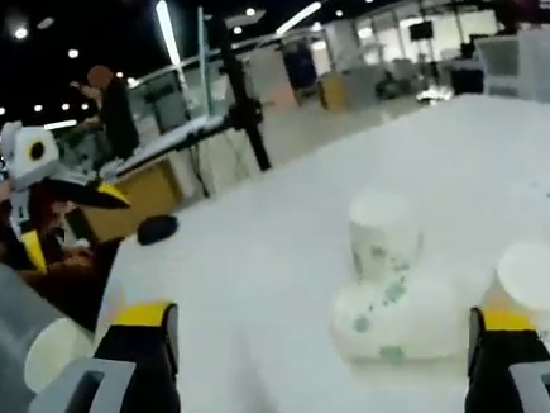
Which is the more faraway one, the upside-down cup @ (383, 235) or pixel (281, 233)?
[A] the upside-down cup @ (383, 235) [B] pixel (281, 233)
[B] pixel (281, 233)
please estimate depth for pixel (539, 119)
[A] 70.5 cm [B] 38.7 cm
[B] 38.7 cm
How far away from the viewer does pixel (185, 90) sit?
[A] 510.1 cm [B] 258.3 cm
[A] 510.1 cm
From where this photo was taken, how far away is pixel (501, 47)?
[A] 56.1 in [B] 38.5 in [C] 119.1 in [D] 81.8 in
[B] 38.5 in
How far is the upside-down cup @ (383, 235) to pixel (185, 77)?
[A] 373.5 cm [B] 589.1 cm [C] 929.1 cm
[B] 589.1 cm
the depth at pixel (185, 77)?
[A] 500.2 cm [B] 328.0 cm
[A] 500.2 cm
